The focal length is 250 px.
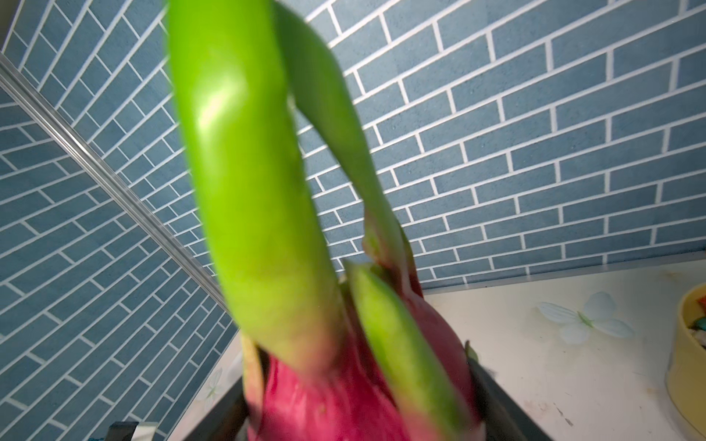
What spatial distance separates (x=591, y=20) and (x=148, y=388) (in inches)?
42.61

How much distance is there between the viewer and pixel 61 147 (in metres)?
0.601

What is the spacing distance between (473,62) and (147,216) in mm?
867

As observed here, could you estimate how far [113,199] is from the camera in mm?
664

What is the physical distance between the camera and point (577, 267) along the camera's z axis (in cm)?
46.0

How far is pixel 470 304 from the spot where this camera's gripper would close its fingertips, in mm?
502

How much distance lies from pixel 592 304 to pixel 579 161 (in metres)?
0.232

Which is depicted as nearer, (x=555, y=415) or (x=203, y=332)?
(x=555, y=415)

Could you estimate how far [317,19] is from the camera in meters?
0.382

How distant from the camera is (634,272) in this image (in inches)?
16.87

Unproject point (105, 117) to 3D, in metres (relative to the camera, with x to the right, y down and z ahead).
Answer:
(-0.581, -0.241, 0.572)

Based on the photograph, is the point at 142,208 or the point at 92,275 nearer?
the point at 92,275

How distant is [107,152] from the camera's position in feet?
2.107

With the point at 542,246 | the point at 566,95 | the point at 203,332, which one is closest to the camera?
the point at 566,95

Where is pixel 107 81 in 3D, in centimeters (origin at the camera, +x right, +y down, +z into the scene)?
(-51.3, -28.5, 51.0)

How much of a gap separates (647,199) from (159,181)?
0.982 m

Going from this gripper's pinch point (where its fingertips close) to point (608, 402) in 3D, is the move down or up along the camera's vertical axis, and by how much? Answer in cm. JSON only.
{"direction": "down", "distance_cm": 16.1}

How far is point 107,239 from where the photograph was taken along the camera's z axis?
640mm

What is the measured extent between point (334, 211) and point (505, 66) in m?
0.391

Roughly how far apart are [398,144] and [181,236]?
2.299 feet

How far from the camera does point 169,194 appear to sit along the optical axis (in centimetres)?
66.0

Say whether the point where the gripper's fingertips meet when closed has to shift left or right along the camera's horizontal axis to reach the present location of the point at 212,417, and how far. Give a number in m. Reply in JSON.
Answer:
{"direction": "left", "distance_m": 0.040}

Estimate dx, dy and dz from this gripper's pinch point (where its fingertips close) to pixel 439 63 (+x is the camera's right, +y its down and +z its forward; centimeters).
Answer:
(12.0, -27.5, 26.4)

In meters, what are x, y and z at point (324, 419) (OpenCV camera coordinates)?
(-0.008, 0.043, 0.061)

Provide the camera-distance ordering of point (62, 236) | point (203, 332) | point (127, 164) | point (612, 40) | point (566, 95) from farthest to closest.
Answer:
point (203, 332), point (127, 164), point (62, 236), point (566, 95), point (612, 40)

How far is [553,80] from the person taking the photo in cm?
32.7

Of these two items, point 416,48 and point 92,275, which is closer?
point 416,48
